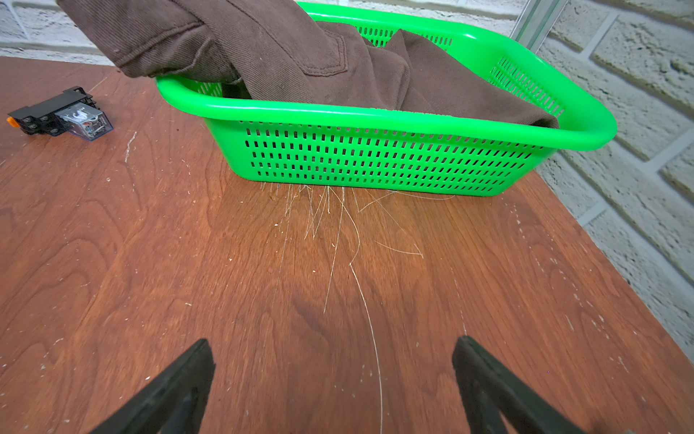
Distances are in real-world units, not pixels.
- Measure the point at column 235, row 386 to the point at column 421, row 329, straight line. Tell me briefly.
- Straight line: 130 mm.
- Estimate depth: the point at column 421, row 329. Tell me briefly.
- Approximately 180 mm.
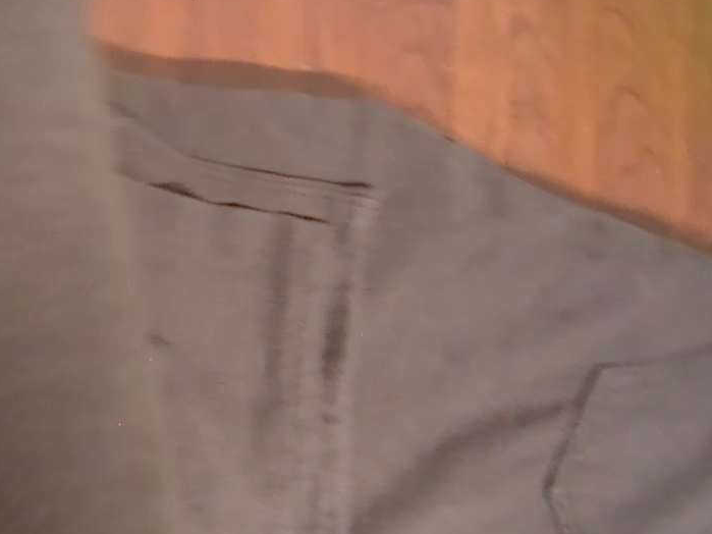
- Measure the point at column 518, row 332 to the point at column 321, row 105, straight line. Tell me briefly.
- Straight line: 146 mm.
- Estimate depth: the point at column 579, row 330. Tell me briefly.
- Approximately 411 mm.
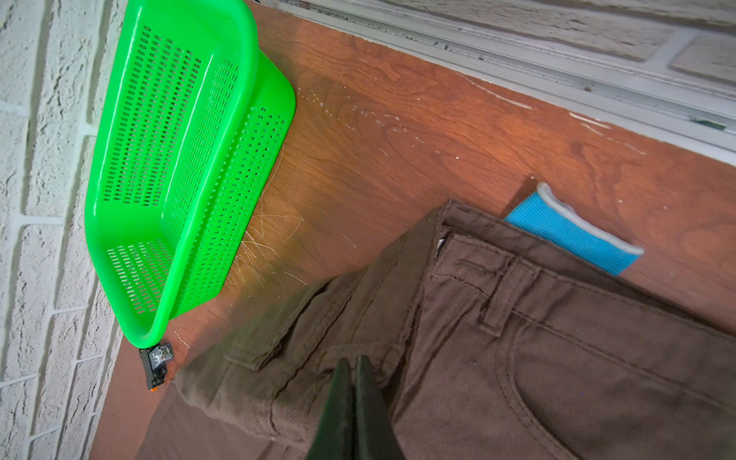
- Measure the point at column 152, row 420 to the point at column 233, row 63, straight line. Tell me briefly.
- Straight line: 605 mm.
- Estimate depth: the point at column 233, row 63. Tell me briefly.
- Approximately 360 mm.
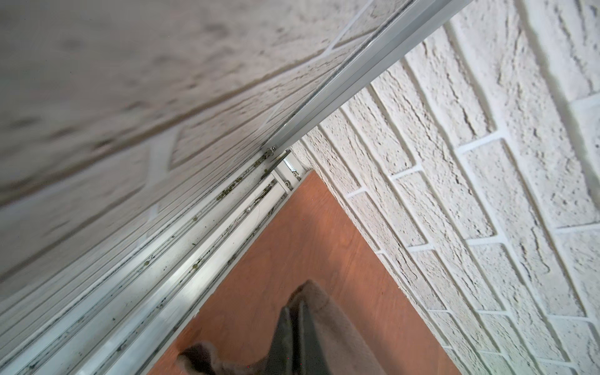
- Measure the point at column 393, row 103 to the point at column 452, row 159, straight line. Tell me briefly.
- Straight line: 104 mm.
- Estimate depth: the point at column 452, row 159. Tell me briefly.
- Approximately 277 mm.
